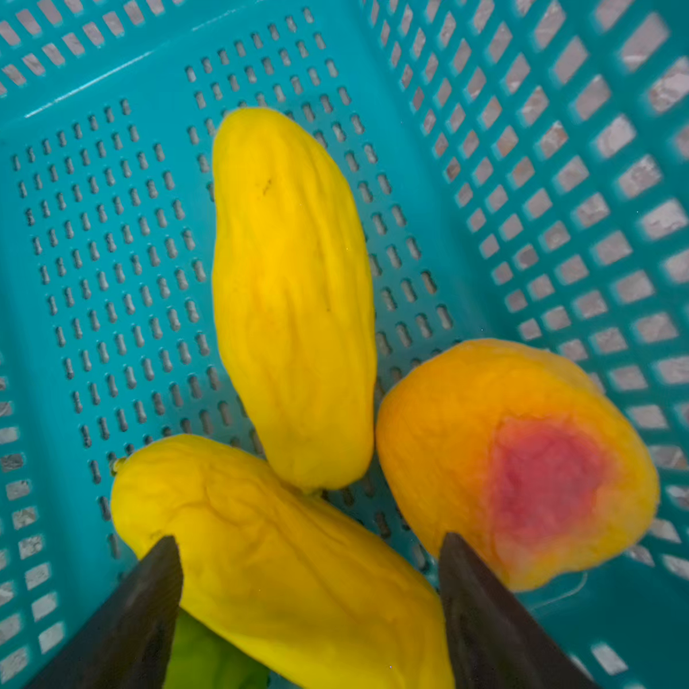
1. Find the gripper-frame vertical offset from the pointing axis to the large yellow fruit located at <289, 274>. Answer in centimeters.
up by 5
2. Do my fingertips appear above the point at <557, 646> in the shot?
yes
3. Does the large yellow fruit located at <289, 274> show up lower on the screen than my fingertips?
no
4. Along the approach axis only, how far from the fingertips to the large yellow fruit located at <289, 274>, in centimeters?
6
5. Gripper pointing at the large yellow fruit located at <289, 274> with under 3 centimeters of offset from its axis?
no
